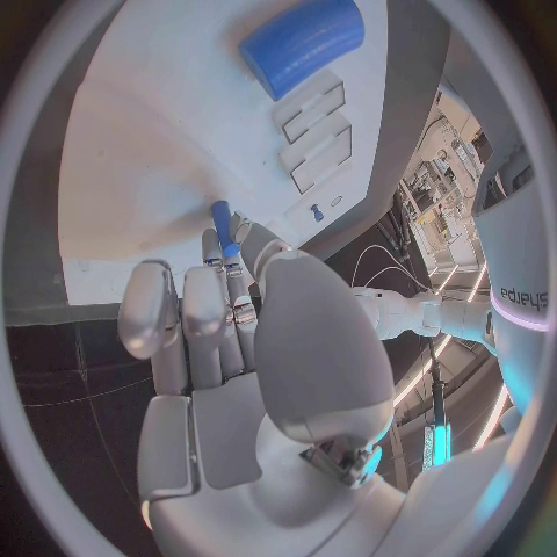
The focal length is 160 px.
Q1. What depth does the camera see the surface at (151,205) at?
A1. The camera is 10.1 centimetres from the surface at (151,205).

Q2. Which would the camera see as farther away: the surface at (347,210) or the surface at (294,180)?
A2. Probably the surface at (347,210).

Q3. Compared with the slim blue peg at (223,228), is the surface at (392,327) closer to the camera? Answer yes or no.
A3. No.

